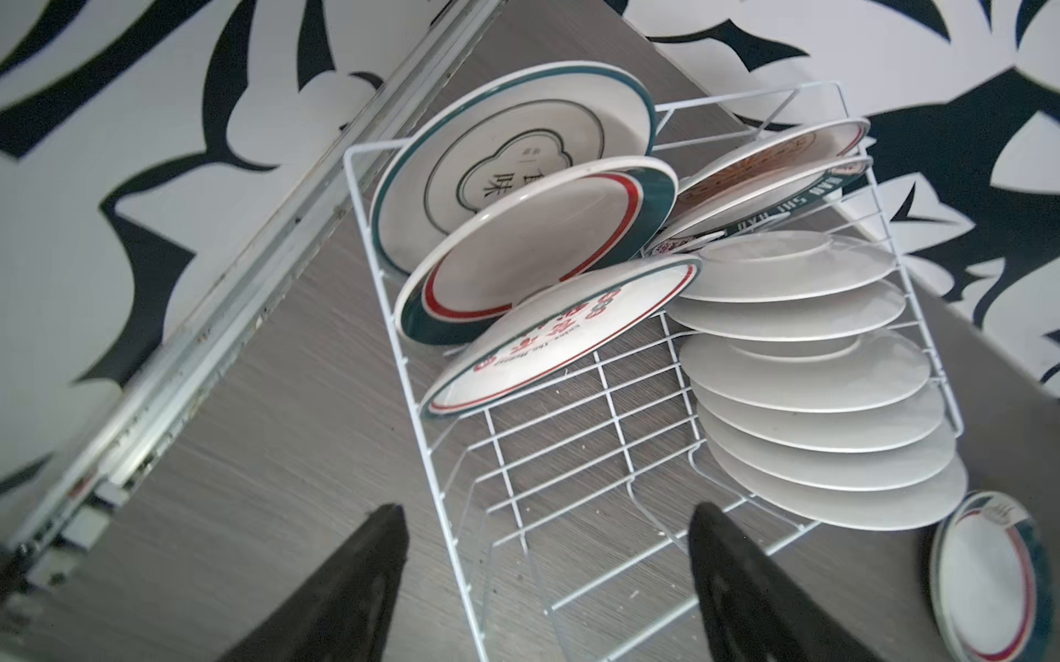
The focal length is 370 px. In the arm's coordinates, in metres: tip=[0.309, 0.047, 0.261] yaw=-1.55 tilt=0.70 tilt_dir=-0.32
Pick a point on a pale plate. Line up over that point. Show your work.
Pale plate: at (616, 212)
Spot straight below the gripper: (464, 433)
Offset right in the picture ~ 0.088 m
Offset up in the picture ~ 0.147 m
Picture right, in the arm's axes = (cos(yaw), sin(yaw)) = (cos(-1.55), sin(-1.55)) = (0.021, -1.000)
Picture up, in the arm's axes = (-sin(yaw), cos(yaw)) = (1.000, 0.021)
Move = offset right * picture right + offset up * picture up = 0.088 * (0.021, -1.000) + 0.147 * (1.000, 0.021) = (0.149, -0.085) m
Target = tip + move = (0.309, 0.047) + (0.149, -0.085) = (0.458, -0.038) m
Length of the move = sqrt(0.149**2 + (-0.085)**2) = 0.172 m
Lined up before the move (within 0.02 m)? 0.172 >= 0.02, so no
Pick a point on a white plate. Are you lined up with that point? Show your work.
White plate: at (867, 370)
Spot straight below the gripper: (464, 433)
Offset right in the picture ~ 0.269 m
Offset up in the picture ~ 0.046 m
Picture right, in the arm's axes = (cos(yaw), sin(yaw)) = (cos(-1.55), sin(-1.55)) = (0.021, -1.000)
Picture up, in the arm's axes = (-sin(yaw), cos(yaw)) = (1.000, 0.021)
Move = offset right * picture right + offset up * picture up = 0.269 * (0.021, -1.000) + 0.046 * (1.000, 0.021) = (0.052, -0.268) m
Target = tip + move = (0.309, 0.047) + (0.052, -0.268) = (0.361, -0.221) m
Length of the move = sqrt(0.052**2 + (-0.268)**2) = 0.273 m
Lined up (within 0.02 m)? 0.273 >= 0.02, so no
